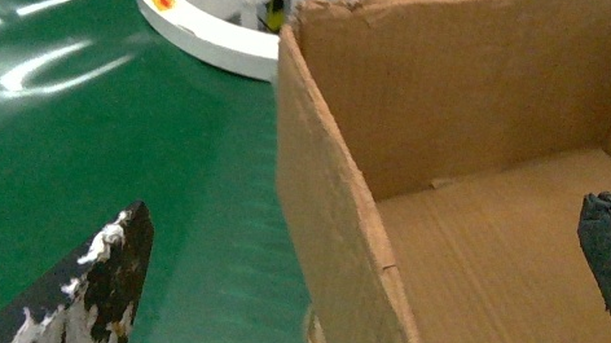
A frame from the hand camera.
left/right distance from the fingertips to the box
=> Right 89 millimeters.
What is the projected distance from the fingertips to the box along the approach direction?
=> 270 millimeters.
